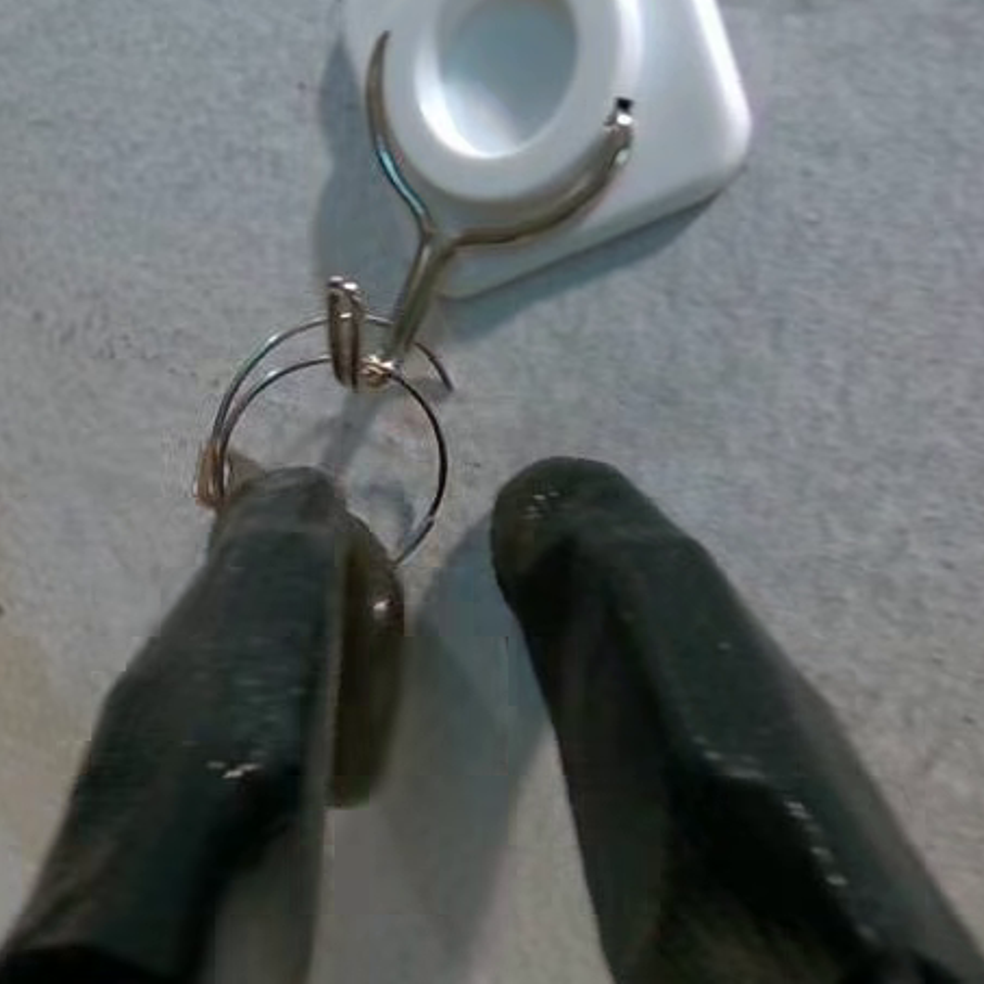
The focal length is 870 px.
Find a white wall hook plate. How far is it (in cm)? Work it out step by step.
Location: (515, 38)
Edges: (398, 137), (716, 8)
Size in pixels = sqrt((716 - 398)^2 + (137 - 8)^2) = 343 px
Actual size: about 3.5 cm
Depth = focal length * actual size / size in pixels = 870 * 3.5 / 343 = 8.9 cm
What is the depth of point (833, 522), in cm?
8.8
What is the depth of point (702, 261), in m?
0.092
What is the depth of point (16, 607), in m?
0.171
